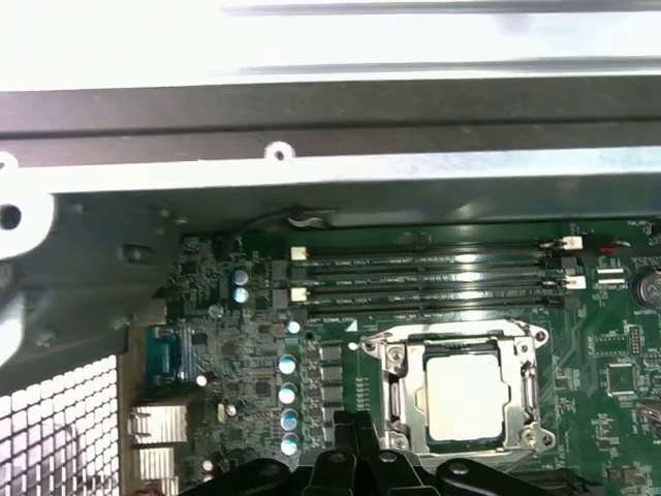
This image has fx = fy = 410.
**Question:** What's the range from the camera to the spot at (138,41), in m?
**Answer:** It's 0.243 metres away.

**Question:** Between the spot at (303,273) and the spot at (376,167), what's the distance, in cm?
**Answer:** Looks like 13.1 centimetres.

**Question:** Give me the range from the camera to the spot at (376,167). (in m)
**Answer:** Roughly 0.074 metres from the viewpoint.

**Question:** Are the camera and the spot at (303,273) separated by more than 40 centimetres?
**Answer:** No.

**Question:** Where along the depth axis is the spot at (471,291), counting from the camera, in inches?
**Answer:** 8.7 inches from the camera.

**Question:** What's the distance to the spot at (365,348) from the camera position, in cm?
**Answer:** Maybe 21.7 centimetres.

